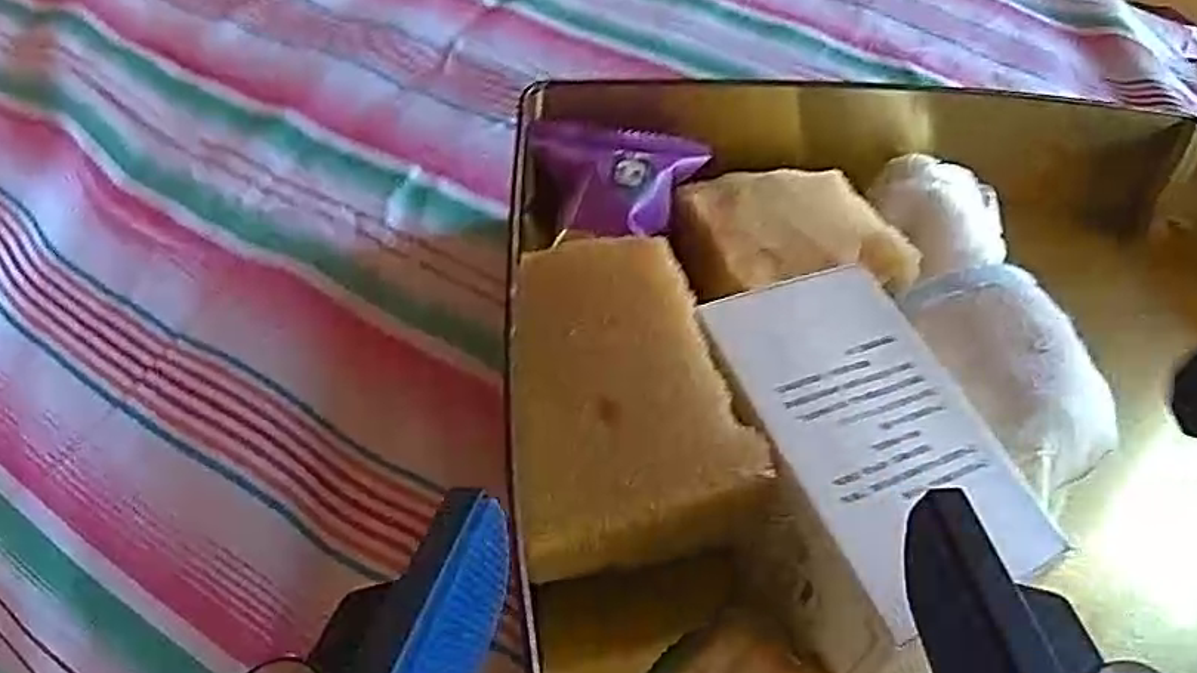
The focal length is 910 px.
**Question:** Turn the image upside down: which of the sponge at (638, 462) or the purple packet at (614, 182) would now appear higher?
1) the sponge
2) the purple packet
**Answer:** 1)

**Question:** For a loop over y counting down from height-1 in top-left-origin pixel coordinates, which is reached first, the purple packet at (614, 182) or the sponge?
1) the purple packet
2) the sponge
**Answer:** 2)

